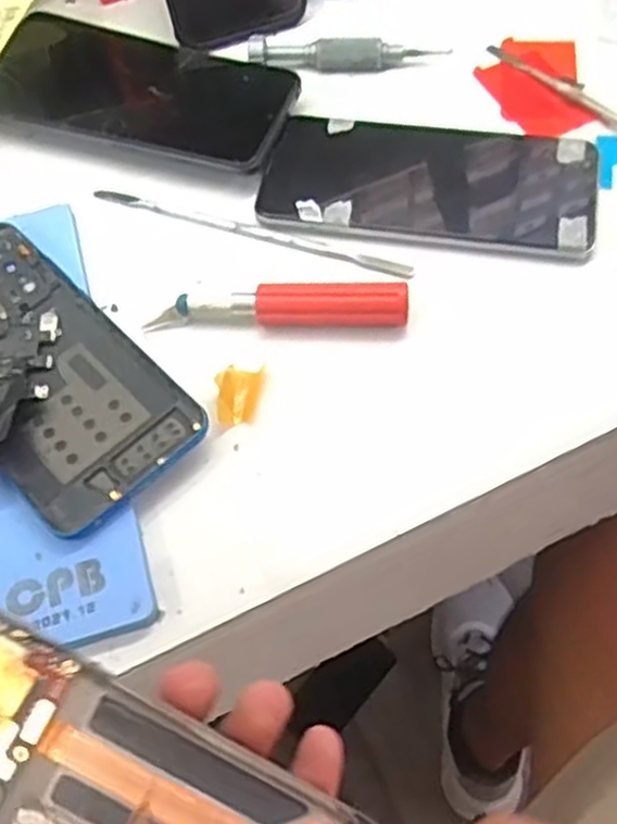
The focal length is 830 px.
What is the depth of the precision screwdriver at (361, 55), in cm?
45.8
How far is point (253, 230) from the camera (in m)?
0.402
